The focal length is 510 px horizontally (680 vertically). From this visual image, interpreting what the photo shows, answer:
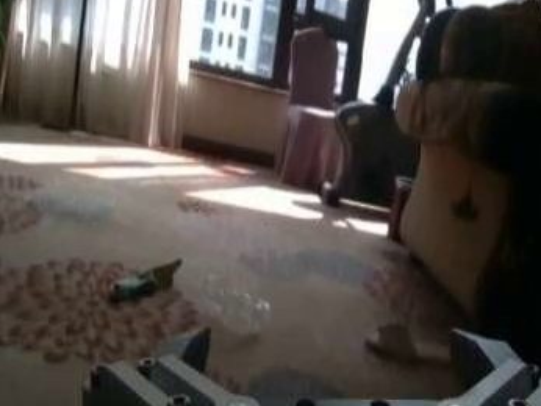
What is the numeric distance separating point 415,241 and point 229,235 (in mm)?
840

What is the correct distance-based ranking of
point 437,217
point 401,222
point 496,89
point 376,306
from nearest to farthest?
point 496,89, point 376,306, point 437,217, point 401,222

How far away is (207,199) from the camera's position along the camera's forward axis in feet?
9.01

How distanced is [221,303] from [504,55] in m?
1.48

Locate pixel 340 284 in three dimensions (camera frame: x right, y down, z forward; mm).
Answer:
(271, 234, 1952)

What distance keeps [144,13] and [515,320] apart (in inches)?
123.72

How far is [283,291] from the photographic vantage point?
70.26 inches

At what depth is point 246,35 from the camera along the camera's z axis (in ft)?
13.72

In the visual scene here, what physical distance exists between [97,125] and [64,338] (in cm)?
291.7

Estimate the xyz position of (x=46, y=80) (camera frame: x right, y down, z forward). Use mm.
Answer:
(-1666, -692, 3904)

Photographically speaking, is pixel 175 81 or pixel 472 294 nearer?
pixel 472 294

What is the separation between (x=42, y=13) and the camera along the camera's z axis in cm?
385.6

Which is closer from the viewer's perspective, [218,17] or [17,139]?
[17,139]

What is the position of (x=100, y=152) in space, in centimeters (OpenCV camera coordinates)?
(-107.8, -24.8, 334.3)

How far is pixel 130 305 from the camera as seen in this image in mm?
1484

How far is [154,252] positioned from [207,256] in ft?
0.64

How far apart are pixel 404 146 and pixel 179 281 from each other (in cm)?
207.6

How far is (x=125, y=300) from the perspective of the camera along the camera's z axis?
4.934 ft

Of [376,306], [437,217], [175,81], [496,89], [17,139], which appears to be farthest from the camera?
[175,81]

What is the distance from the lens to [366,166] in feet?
10.93

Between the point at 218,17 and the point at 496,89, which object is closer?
the point at 496,89

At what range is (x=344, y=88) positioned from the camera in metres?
4.23

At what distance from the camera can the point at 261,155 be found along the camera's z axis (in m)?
4.12
